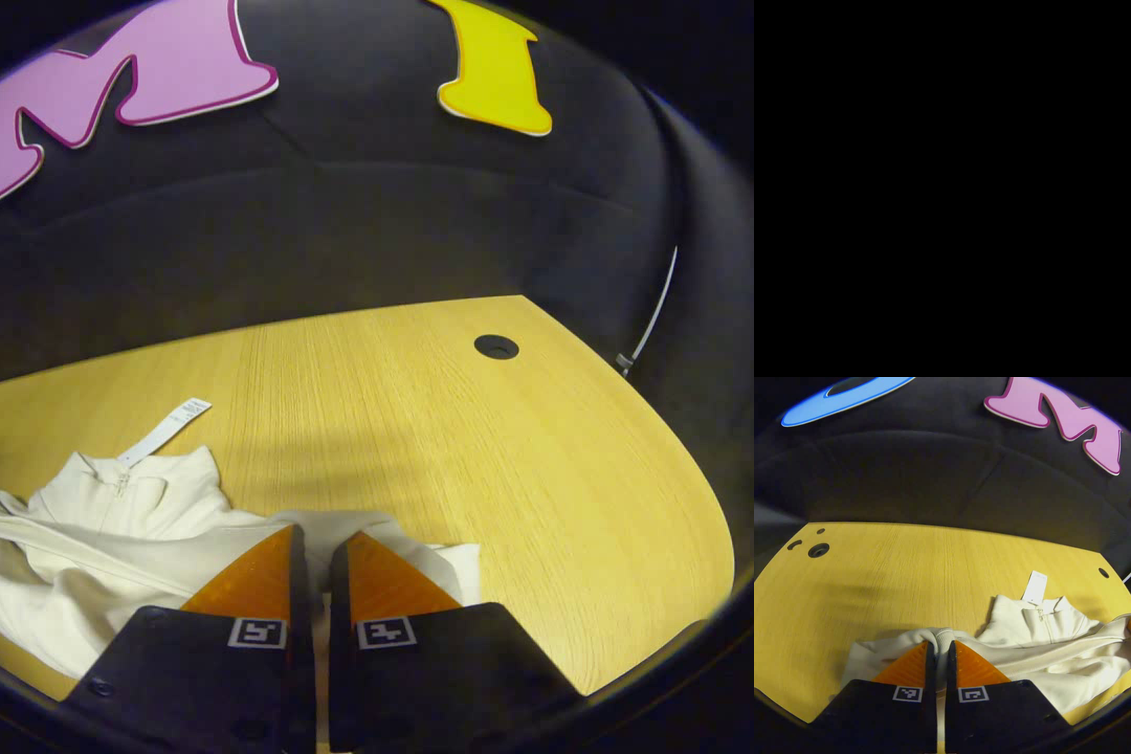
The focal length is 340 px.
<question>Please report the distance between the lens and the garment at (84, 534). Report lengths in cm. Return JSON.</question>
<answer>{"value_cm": 15.6}</answer>
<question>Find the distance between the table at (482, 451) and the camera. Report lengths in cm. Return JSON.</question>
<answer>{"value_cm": 25.8}</answer>
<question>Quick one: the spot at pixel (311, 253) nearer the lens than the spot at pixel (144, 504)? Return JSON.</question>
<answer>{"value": false}</answer>
